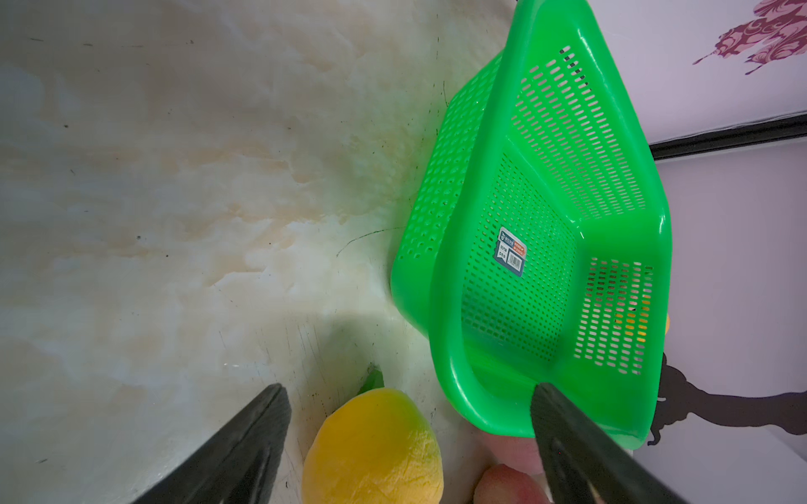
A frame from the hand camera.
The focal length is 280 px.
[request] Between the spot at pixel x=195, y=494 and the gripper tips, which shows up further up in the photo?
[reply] the gripper tips
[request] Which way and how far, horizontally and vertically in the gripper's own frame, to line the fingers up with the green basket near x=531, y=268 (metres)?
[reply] 0.146 m right, 0.084 m down
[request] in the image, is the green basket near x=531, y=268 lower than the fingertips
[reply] no
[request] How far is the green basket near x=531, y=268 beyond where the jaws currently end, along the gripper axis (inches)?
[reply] 8.5 in
